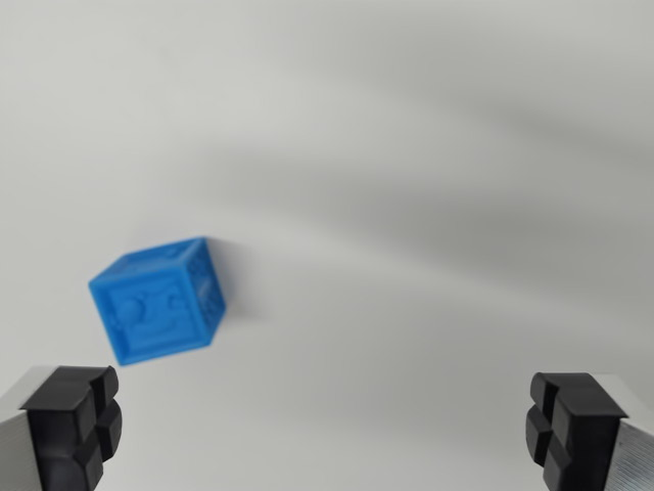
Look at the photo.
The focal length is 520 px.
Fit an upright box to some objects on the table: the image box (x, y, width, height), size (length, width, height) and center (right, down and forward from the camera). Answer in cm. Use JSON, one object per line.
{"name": "blue toy block", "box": [89, 238, 137, 127], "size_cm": [5.5, 5.4, 5.4], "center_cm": [-9.6, 2.9, 31.4]}

